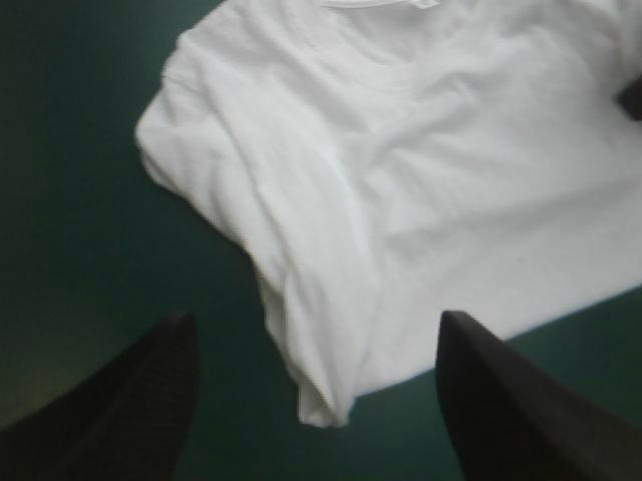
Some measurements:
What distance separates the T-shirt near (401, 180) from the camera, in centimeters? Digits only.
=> 35.5
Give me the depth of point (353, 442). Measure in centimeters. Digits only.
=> 33.4
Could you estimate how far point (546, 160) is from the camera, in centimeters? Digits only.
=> 36.9
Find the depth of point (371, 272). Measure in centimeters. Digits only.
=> 34.4
